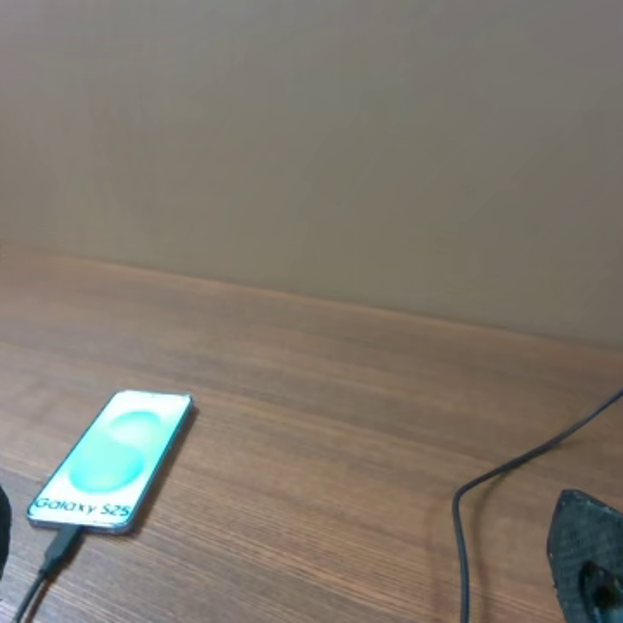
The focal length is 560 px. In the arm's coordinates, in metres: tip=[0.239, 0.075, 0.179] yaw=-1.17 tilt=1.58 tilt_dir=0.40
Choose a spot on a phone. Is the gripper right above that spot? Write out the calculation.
Phone: pixel (90, 495)
Spot straight below the gripper: below the image
Offset right in the image: about -0.121 m
Offset up in the image: about 0.206 m
Image right, in the arm's axes = (cos(yaw), sin(yaw)) = (cos(-1.17), sin(-1.17)) = (0.390, -0.921)
Image up, in the arm's axes = (-sin(yaw), cos(yaw)) = (0.921, 0.390)
Move = offset right * image right + offset up * image up = -0.121 * (0.390, -0.921) + 0.206 * (0.921, 0.390) = (0.143, 0.192) m
Target = tip + move = (0.239, 0.075) + (0.143, 0.192) = (0.382, 0.267) m
Distance to move = sqrt(0.143^2 + 0.192^2) = 0.239 m
Lined up (within 0.02 m)? 0.239 >= 0.02, so no
